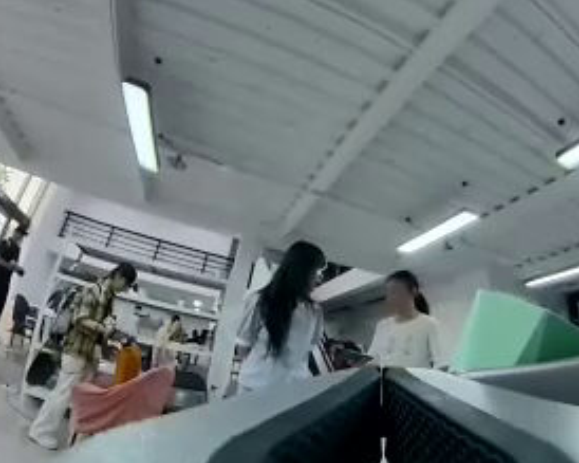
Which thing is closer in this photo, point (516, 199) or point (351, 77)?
point (351, 77)

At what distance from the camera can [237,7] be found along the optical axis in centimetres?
181.9

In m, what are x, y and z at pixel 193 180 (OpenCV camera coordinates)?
(-1.211, -0.619, 4.054)

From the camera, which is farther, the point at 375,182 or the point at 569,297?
the point at 569,297

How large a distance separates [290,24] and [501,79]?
1.501 metres

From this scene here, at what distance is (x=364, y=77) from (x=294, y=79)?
52.7cm

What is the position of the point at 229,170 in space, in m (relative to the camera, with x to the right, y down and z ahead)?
(-0.611, -0.604, 3.234)

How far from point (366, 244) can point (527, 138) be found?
9.608ft

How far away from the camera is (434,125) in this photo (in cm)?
232.6

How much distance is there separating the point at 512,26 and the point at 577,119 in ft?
3.621

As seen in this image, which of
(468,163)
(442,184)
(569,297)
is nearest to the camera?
(468,163)

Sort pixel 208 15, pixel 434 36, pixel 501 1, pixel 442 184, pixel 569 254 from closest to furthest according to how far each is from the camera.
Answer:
pixel 501 1
pixel 434 36
pixel 208 15
pixel 442 184
pixel 569 254

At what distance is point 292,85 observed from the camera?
2334 millimetres

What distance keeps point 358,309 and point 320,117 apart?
170.37 inches

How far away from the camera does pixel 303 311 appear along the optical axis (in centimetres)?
152.0

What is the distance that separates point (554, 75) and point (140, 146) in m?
3.371

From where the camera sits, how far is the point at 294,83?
2.307 m

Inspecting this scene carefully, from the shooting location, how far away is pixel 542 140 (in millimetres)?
2084

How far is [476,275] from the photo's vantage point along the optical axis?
4486 millimetres

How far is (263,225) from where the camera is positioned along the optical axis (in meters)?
4.874

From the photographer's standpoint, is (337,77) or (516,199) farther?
(516,199)

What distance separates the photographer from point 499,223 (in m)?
3.403

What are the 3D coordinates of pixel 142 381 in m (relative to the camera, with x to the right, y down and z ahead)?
(-1.115, 1.087, 2.273)
